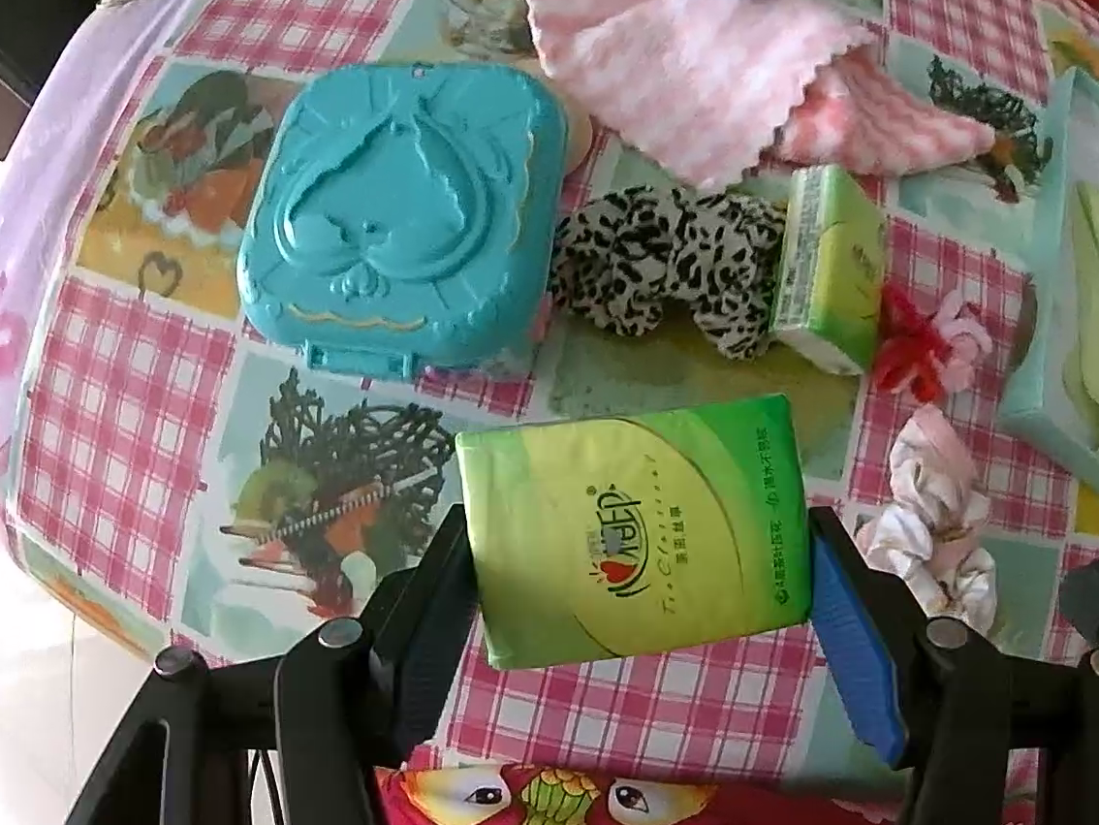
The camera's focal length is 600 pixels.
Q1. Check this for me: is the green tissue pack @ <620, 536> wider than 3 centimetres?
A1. Yes.

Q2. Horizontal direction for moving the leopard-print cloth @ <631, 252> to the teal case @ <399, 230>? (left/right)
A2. Left.

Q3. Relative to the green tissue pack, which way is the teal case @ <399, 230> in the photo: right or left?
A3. Left.

